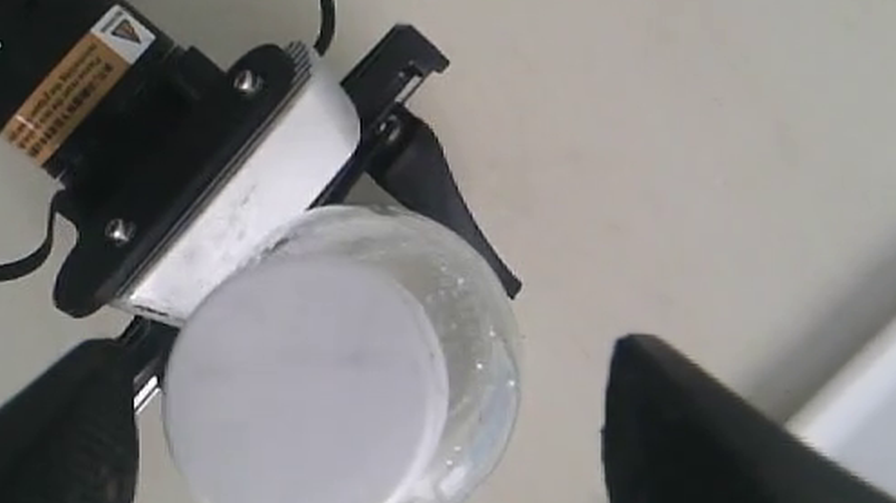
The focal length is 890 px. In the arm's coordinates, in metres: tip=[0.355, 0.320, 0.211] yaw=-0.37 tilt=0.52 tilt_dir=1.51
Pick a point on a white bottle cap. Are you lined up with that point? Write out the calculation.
White bottle cap: pixel (303, 397)
Where the gripper would land: (376, 403)
Gap right in the image ≈ -0.010 m
Gap up in the image ≈ 0.001 m
Image right, in the arm's axes = (cos(yaw), sin(yaw)) = (cos(-0.37), sin(-0.37)) = (0.932, -0.362)
Image up, in the arm's axes = (-sin(yaw), cos(yaw)) = (0.362, 0.932)
Move = gap right × image right + gap up × image up = -0.010 × (0.932, -0.362) + 0.001 × (0.362, 0.932) = (-0.009, 0.005) m
Target = tip + move = (0.355, 0.320) + (-0.009, 0.005) = (0.346, 0.325) m
Distance to move = √((-0.009)² + 0.005²) = 0.010 m
Lined up (within 0.02 m)? 0.010 < 0.02, so yes
